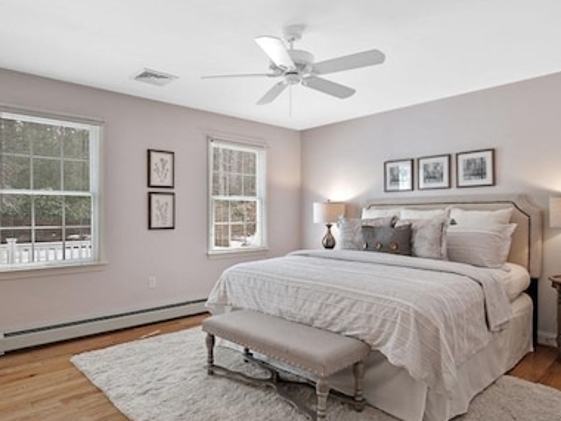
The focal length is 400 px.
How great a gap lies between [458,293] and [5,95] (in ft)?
13.2

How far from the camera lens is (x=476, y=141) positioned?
4240 mm

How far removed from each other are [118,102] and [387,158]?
3167 mm

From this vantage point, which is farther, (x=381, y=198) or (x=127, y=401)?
(x=381, y=198)

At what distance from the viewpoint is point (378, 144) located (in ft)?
16.8

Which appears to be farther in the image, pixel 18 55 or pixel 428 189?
pixel 428 189

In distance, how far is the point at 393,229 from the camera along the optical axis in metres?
3.73

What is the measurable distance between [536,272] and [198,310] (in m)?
3.55

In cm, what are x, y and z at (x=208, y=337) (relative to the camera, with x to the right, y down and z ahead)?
(-53, 94, 296)

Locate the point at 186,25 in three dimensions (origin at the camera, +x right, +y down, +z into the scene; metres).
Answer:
(-0.64, -1.24, 2.73)

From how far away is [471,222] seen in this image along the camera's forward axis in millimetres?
3845

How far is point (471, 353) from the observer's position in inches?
99.5

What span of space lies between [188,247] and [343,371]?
272 centimetres

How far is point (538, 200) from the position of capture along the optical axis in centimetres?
382

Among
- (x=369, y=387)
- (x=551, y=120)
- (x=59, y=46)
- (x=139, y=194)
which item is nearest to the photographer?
(x=369, y=387)

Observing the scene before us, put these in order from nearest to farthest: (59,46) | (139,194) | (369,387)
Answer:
1. (369,387)
2. (59,46)
3. (139,194)

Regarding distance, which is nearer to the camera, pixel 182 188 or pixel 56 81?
pixel 56 81

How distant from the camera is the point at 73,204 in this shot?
3.98m

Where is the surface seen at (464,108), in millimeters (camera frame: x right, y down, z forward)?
(1946, -1077, 4317)

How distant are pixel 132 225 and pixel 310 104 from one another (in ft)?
7.89

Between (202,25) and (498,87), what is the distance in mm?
3001

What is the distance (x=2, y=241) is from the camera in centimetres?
356

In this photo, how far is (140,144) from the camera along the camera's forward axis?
4.41 metres
